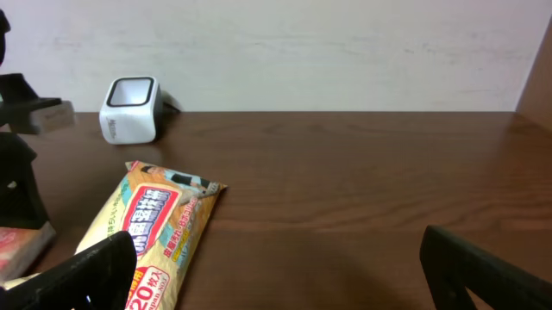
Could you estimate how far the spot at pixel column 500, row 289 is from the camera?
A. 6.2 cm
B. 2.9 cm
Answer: A.
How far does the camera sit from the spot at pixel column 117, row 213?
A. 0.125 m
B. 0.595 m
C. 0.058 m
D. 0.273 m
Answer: D.
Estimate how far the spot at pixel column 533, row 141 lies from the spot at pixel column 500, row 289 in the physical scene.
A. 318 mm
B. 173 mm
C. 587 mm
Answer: C.
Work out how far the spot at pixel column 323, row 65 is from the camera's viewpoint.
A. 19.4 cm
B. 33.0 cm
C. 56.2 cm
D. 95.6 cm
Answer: C.
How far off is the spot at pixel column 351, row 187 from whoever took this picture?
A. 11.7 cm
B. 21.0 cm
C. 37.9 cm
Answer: C.
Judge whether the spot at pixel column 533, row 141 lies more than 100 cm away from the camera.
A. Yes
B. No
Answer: B.
